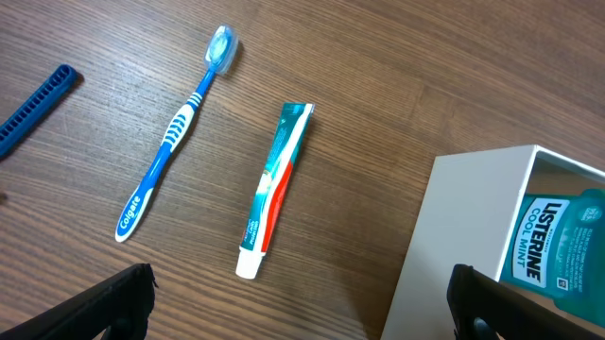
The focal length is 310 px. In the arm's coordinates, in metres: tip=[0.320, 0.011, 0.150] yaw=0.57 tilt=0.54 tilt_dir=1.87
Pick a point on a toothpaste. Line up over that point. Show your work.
Toothpaste: pixel (297, 111)
Where the gripper would land: (272, 224)
Error right in the image ~ 0.019 m
Error up in the image ~ 0.089 m
Image right, in the arm's axes = (cos(yaw), sin(yaw)) = (cos(0.57), sin(0.57)) = (0.842, 0.540)
Image up, in the arm's axes = (-sin(yaw), cos(yaw)) = (-0.540, 0.842)
Move = error right * image right + error up * image up = 0.019 * (0.842, 0.540) + 0.089 * (-0.540, 0.842) = (-0.032, 0.085) m
New position = tip + move = (0.320, 0.011) + (-0.032, 0.085) = (0.288, 0.096) m
Distance to move = sqrt((-0.032)**2 + 0.085**2) = 0.091 m
Lined up already (within 0.02 m)? 0.091 >= 0.02, so no
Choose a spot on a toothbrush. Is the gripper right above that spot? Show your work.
Toothbrush: pixel (219, 55)
Where the gripper would land: (272, 224)
Error right in the image ~ -0.042 m
Error up in the image ~ 0.129 m
Image right, in the arm's axes = (cos(yaw), sin(yaw)) = (cos(0.57), sin(0.57)) = (0.842, 0.540)
Image up, in the arm's axes = (-sin(yaw), cos(yaw)) = (-0.540, 0.842)
Move = error right * image right + error up * image up = -0.042 * (0.842, 0.540) + 0.129 * (-0.540, 0.842) = (-0.105, 0.086) m
New position = tip + move = (0.320, 0.011) + (-0.105, 0.086) = (0.215, 0.097) m
Distance to move = sqrt((-0.105)**2 + 0.086**2) = 0.136 m
Lined up (within 0.02 m)? 0.136 >= 0.02, so no
